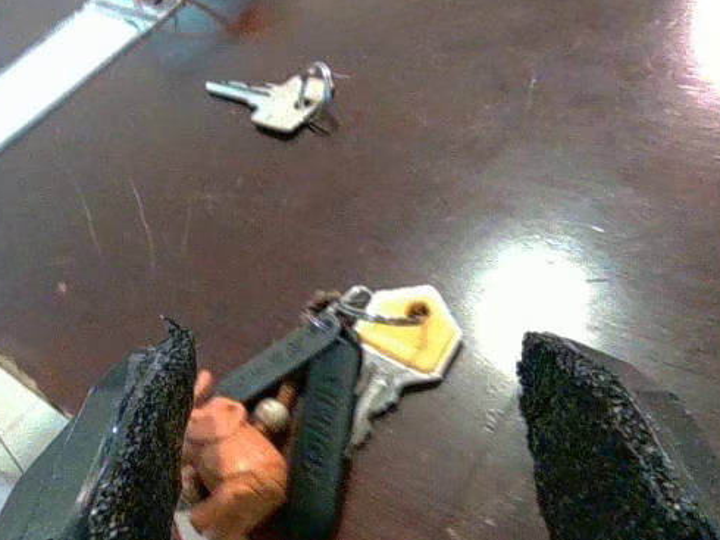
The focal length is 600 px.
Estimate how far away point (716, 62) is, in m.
0.153
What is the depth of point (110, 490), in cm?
7.1
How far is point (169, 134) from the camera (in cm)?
20.9
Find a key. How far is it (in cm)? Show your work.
Location: (403, 356)
Edges: (362, 366), (446, 370)
Span in pixels = sqrt((446 - 362)^2 + (370 - 366)^2) = 84 px
Actual span ≈ 1.8 cm
Depth = focal length * actual span / span in pixels = 600 * 1.8 / 84 = 12.9 cm
